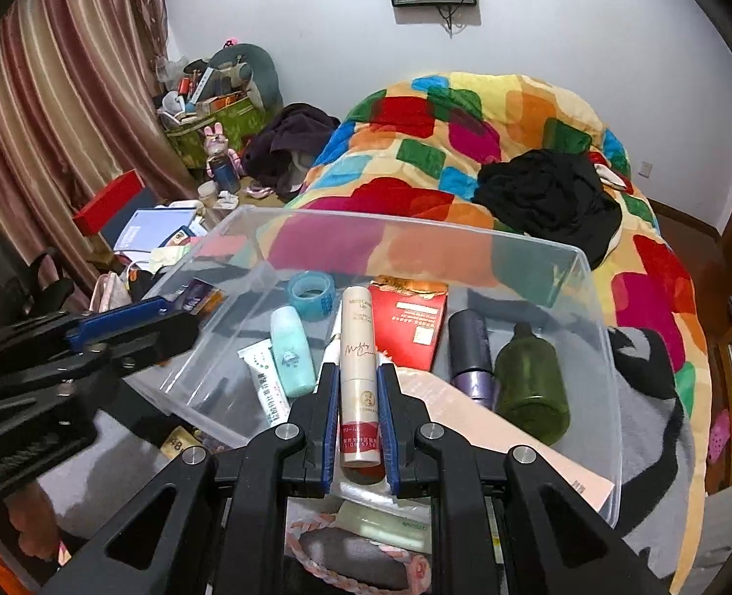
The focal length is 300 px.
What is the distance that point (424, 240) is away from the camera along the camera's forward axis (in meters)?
0.19

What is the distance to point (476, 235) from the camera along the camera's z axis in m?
0.17

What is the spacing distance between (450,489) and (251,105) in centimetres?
185.4

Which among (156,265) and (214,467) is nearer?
(214,467)

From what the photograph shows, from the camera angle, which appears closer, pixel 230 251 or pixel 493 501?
pixel 493 501

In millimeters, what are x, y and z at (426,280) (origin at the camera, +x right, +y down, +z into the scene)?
(43, -12, 213)

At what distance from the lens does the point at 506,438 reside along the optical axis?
0.319 feet

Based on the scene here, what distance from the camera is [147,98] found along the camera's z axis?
1.17 m

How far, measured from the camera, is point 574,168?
49.8 cm

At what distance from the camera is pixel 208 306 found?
0.12 m

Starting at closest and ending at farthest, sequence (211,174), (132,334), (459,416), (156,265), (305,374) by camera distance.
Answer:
(132,334) → (459,416) → (305,374) → (156,265) → (211,174)

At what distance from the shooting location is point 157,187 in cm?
139.6

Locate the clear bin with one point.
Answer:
[599, 366]

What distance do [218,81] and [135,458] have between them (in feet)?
6.13

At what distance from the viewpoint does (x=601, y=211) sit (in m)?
0.44

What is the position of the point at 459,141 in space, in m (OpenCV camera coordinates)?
(0.218, -0.357, 0.604)

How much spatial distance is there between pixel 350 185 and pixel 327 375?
450 millimetres

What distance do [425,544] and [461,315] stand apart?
0.14 metres
